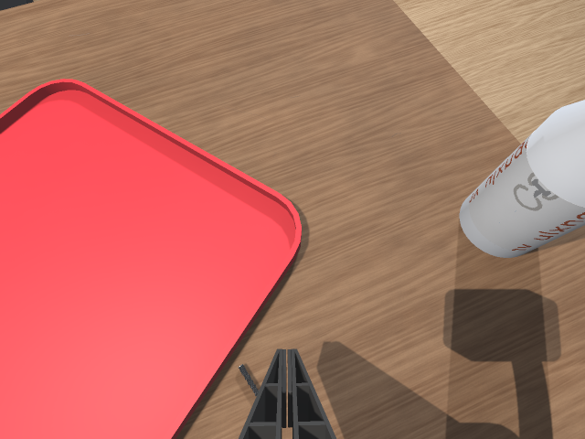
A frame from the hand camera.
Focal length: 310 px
Question: The bolt near x=249, y=379 closer than 30 cm to the lens?
Answer: yes

Question: Please tell me the depth of the bottle near x=532, y=190 as seen from the camera. Report lengths in cm.
Answer: 16.3

Question: Could you estimate how far the tray near x=122, y=267 is from the camera in cm?
Answer: 22.3

Question: Tell which is farther away: the spot at x=28, y=178 or the spot at x=460, y=316.
Answer: spot at x=28, y=178

Question: Where along the depth axis is the spot at x=144, y=357, counting from the camera in cm?
Answer: 19.8

Question: Which of these two is further from the camera: the spot at x=321, y=186, the spot at x=211, y=436?
Answer: spot at x=321, y=186

Question: I want to know how far the spot at x=321, y=186 is from the bottle near x=532, y=190. Report lengths in cm.
Answer: 13.3

Question: How far away does the spot at x=44, y=436 sit from the point where this was shot in cm?
Answer: 18.3

